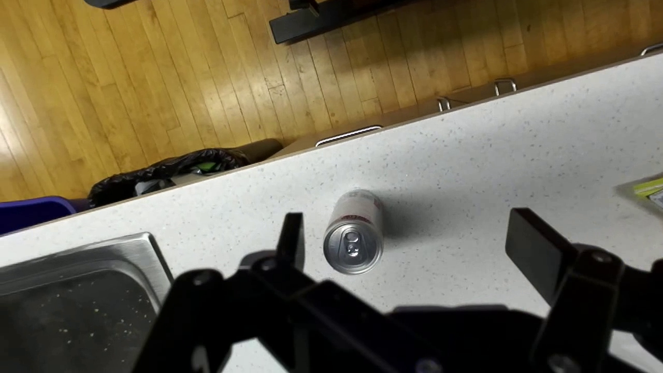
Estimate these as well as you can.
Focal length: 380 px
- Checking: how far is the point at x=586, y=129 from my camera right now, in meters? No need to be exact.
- 0.39 meters.
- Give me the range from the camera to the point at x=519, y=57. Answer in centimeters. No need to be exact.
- 116 centimeters.
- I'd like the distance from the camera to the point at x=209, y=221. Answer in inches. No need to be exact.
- 18 inches.
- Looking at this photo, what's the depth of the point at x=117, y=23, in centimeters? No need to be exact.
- 129 centimeters.
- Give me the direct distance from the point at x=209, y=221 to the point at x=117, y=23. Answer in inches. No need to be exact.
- 46 inches.
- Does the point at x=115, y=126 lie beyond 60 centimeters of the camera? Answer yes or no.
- Yes.
